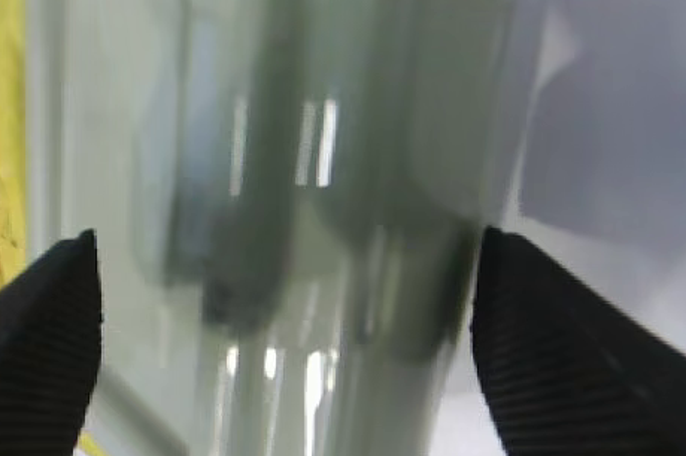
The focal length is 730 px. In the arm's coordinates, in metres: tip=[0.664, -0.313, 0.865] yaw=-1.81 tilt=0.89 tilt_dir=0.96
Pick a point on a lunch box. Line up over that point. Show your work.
Lunch box: at (257, 169)
Spot straight below the gripper: (284, 279)
Error right in the image ≈ 0.008 m (as if seen from straight overhead; perspective puts the point's pixel left of the landing spot)
Error up in the image ≈ 0.022 m
Image right, in the arm's axes = (cos(yaw), sin(yaw)) = (cos(-1.81), sin(-1.81)) = (-0.237, -0.972)
Image up, in the arm's axes = (-sin(yaw), cos(yaw)) = (0.972, -0.237)
Move = error right × image right + error up × image up = 0.008 × (-0.237, -0.972) + 0.022 × (0.972, -0.237) = (0.019, -0.013) m
Goal = tip + move = (0.664, -0.313) + (0.019, -0.013) = (0.683, -0.326) m
Length of the move = √(0.019² + (-0.013)²) = 0.023 m
Already lined up (within 0.02 m)? 0.023 ≥ 0.02, so no
